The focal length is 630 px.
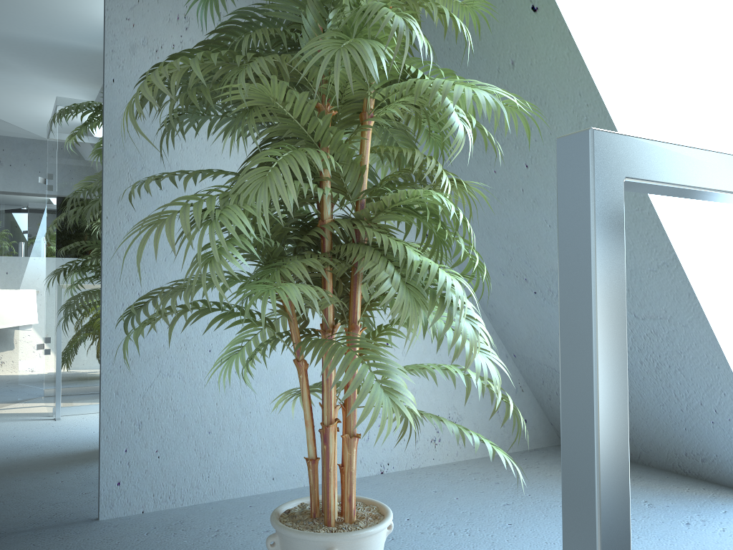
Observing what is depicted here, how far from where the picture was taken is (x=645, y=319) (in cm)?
231

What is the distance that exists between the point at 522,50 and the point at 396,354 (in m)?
1.39

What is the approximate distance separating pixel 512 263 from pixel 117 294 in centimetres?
156

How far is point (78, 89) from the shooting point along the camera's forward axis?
2219mm

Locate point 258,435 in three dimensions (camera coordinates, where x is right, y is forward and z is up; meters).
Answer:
(-0.42, 2.48, -0.63)

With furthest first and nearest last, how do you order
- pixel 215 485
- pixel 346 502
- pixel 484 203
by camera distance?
pixel 484 203 → pixel 215 485 → pixel 346 502

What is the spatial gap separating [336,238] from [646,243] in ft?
3.83

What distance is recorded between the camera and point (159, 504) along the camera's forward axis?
2290 millimetres

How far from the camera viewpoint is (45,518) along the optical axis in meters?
2.12

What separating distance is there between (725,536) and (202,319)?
192cm

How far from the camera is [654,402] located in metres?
2.56

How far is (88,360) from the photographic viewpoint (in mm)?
2204

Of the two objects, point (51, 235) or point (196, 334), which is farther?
point (196, 334)

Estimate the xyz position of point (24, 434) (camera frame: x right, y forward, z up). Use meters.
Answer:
(-1.13, 2.10, -0.53)

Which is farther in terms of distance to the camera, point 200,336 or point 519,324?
point 519,324

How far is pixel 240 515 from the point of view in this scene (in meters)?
2.24

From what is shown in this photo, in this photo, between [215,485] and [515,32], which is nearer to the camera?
[515,32]

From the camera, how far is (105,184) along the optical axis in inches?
88.1

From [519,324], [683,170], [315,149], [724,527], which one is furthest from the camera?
[519,324]

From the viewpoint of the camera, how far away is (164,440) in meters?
2.31

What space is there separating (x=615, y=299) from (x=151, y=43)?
2.33m

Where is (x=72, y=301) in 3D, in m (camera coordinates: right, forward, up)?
(-1.01, 2.19, -0.09)

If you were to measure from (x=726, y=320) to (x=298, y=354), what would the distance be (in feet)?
5.06
